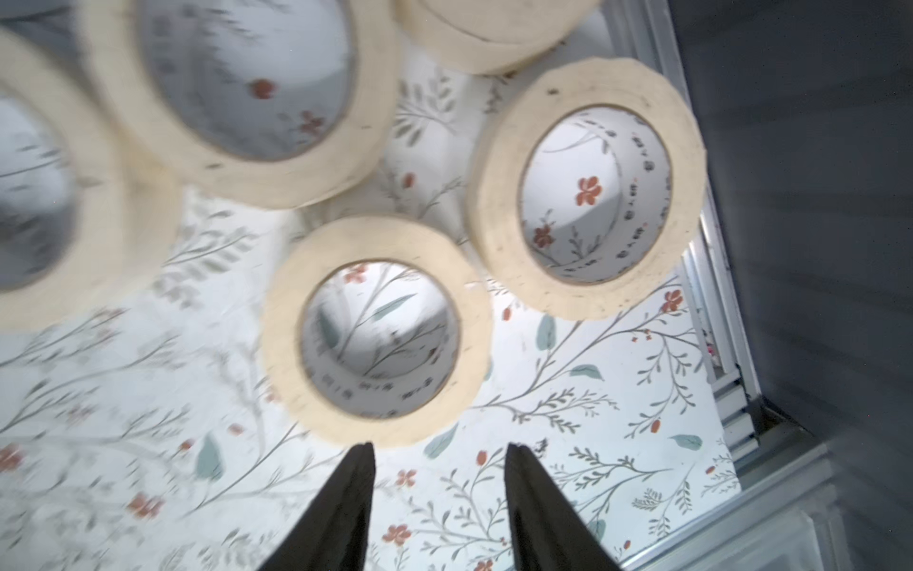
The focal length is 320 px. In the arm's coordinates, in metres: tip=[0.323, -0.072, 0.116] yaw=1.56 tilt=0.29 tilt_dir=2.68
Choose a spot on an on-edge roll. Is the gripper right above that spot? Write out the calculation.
On-edge roll: at (286, 161)
Where the gripper would land: (422, 329)
Error right in the image: about -0.060 m
Error up in the image: about 0.086 m
Image right, in the arm's axes = (cos(yaw), sin(yaw)) = (cos(1.56), sin(1.56)) = (0.011, 1.000)
Image up, in the arm's axes = (-sin(yaw), cos(yaw)) = (-1.000, 0.011)
Move = error right * image right + error up * image up = -0.060 * (0.011, 1.000) + 0.086 * (-1.000, 0.011) = (-0.087, -0.059) m
New position = tip + move = (0.323, -0.072) + (-0.087, -0.059) = (0.236, -0.131) m
Distance to move = sqrt((-0.087)^2 + (-0.059)^2) = 0.105 m
Lined up (within 0.02 m)? 0.105 >= 0.02, so no
